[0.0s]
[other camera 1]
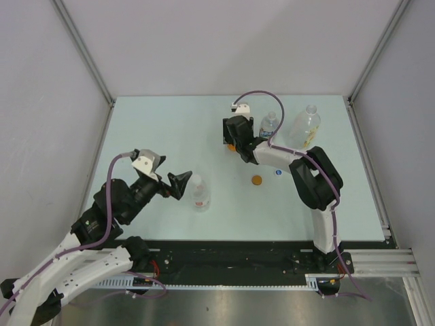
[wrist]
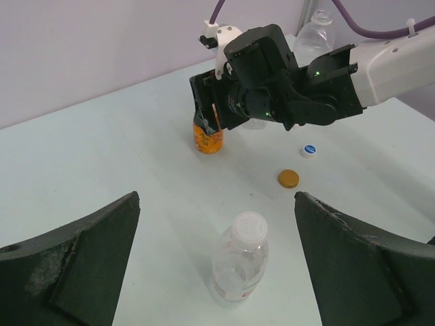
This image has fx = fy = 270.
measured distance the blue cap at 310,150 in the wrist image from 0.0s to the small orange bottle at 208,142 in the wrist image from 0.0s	22.3 centimeters
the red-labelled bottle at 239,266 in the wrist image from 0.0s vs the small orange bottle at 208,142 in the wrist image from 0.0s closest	the red-labelled bottle
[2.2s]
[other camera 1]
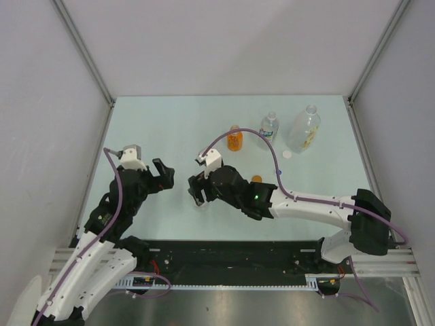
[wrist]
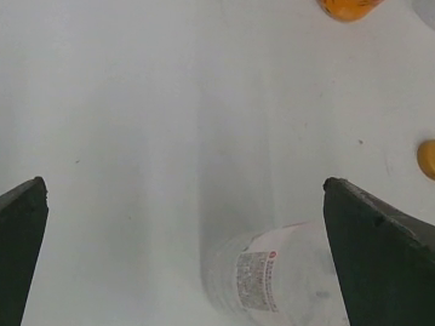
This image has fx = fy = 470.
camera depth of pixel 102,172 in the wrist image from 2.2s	34.8 centimeters
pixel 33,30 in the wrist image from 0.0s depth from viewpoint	52.7 centimeters
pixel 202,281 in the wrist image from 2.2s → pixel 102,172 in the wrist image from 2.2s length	11.1 centimeters
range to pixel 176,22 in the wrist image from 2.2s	40.2 centimeters
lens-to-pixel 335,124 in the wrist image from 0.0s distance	65.0 centimeters
